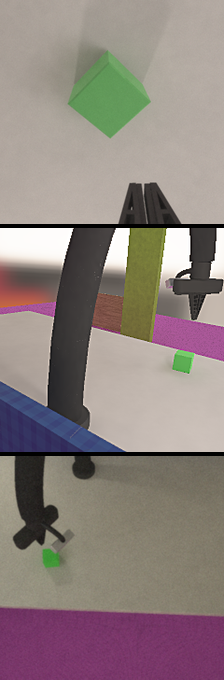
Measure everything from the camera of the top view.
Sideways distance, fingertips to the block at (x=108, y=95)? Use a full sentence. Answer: The sideways correction needed to align the end effector with the block at (x=108, y=95) is 1.7 centimeters to the left.
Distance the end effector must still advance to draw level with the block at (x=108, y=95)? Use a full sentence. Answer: Along the gripper's pointing direction, the block at (x=108, y=95) lies ahead of the fingertips by 9.8 centimeters.
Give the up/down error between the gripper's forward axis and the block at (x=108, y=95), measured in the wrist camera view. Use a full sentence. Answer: In the gripper's frame, the block at (x=108, y=95) sits relative to its pointing line, up or down, at 0.6 centimeters up.
